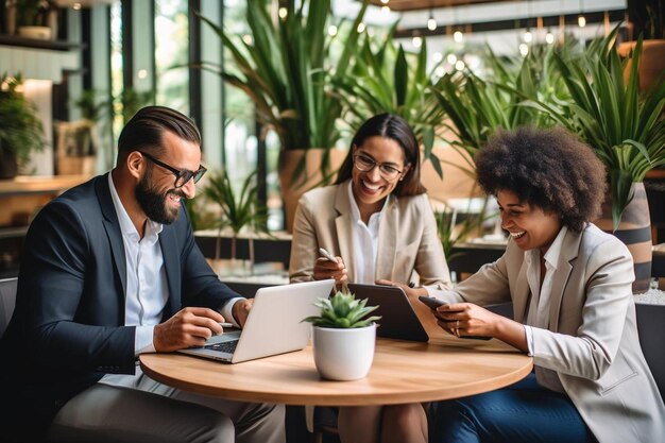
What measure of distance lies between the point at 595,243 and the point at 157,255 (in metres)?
1.29

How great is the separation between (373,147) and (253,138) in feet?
18.1

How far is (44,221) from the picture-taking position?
237 centimetres

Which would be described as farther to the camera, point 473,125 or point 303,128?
point 303,128

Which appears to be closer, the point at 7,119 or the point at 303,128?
the point at 303,128

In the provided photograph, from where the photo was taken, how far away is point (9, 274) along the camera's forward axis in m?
7.76

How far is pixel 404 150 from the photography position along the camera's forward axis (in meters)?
3.20

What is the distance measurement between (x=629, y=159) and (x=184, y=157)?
1566 millimetres

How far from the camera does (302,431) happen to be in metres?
3.25

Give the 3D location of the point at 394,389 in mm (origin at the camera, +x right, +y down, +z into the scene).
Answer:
(136, 367, 1877)

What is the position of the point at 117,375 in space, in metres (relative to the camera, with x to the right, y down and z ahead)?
(-0.63, 0.45, 2.51)

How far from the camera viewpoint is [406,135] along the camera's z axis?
3.21 meters

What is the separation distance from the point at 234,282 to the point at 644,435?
201 cm

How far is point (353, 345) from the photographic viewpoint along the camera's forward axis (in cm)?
194

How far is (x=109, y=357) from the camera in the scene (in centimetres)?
224

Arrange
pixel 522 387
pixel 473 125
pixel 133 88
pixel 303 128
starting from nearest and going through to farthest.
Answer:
pixel 522 387 → pixel 473 125 → pixel 303 128 → pixel 133 88

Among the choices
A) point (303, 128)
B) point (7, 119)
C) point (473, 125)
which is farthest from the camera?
point (7, 119)

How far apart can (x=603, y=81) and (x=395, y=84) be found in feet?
4.24

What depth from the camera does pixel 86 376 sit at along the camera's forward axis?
2.37 m

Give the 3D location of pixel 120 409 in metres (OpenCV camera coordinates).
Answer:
(-0.56, 0.50, 2.28)

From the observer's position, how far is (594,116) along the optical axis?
312 centimetres

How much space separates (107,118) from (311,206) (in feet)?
22.3

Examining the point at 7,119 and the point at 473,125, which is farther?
the point at 7,119
